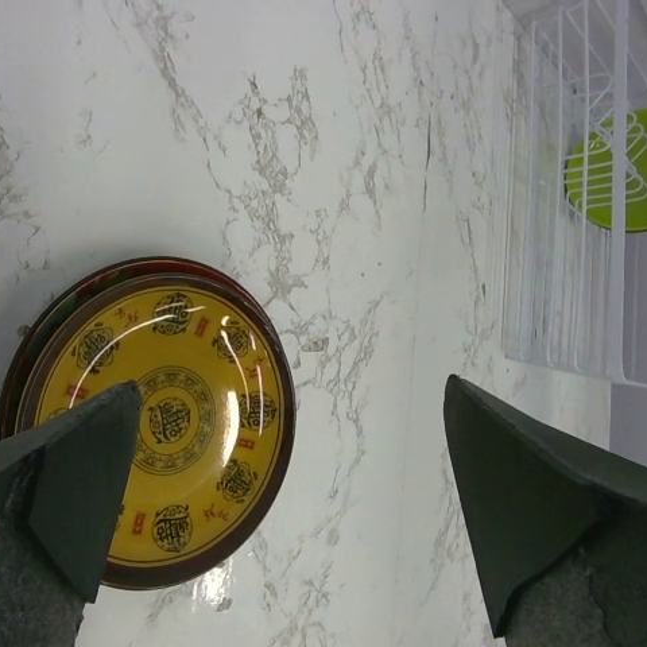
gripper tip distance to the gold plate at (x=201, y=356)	141 mm
